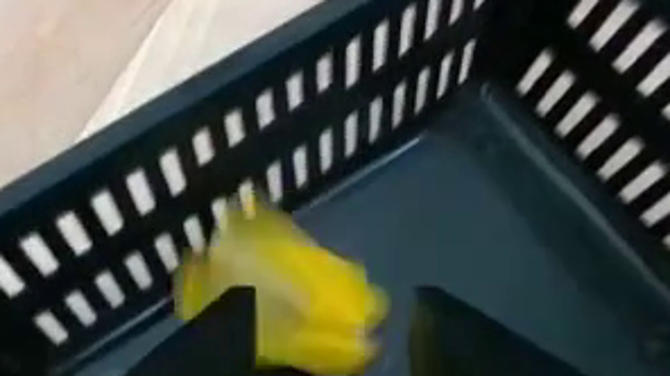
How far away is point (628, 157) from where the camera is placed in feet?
0.57

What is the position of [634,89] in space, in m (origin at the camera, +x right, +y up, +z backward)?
(0.061, 0.020, -0.158)

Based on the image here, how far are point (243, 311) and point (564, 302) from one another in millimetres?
101

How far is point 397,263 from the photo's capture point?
170 mm

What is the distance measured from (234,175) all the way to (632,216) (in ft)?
0.30

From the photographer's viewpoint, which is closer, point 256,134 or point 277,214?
point 256,134

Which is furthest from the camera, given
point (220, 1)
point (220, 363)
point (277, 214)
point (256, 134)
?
point (220, 1)

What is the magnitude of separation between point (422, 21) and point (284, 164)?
0.04 metres

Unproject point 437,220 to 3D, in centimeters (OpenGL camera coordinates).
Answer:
(2.4, -0.8, -17.5)

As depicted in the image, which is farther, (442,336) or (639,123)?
(639,123)

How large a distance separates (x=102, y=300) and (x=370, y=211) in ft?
0.21

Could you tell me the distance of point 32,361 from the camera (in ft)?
0.46

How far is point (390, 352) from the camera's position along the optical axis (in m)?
0.16

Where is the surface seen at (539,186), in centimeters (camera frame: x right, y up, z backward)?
(4.9, 0.0, -18.2)

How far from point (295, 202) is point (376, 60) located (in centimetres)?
3.8

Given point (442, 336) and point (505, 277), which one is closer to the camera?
point (442, 336)

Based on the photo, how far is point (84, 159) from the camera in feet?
0.38

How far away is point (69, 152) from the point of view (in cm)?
11.4

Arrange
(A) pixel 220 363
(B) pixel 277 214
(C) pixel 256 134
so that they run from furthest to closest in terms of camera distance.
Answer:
(B) pixel 277 214
(C) pixel 256 134
(A) pixel 220 363

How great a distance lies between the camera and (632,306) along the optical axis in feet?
0.56

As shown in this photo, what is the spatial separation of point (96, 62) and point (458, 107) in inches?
3.66

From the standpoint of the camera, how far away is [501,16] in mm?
166

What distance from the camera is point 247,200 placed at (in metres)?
0.15
